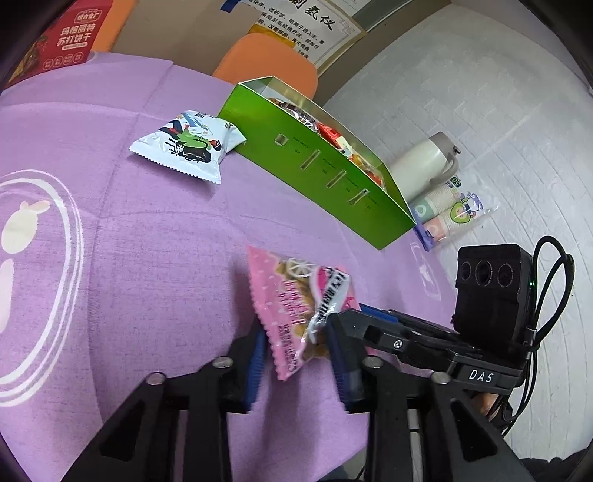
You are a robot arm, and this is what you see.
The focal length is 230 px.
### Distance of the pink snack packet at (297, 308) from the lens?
The pink snack packet at (297, 308) is at a depth of 11.2 centimetres.

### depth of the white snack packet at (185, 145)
From the lens, the white snack packet at (185, 145) is about 14.1 centimetres away.

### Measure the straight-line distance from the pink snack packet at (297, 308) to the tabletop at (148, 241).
Going straight from the pink snack packet at (297, 308) to the tabletop at (148, 241) covers 9.5 centimetres.

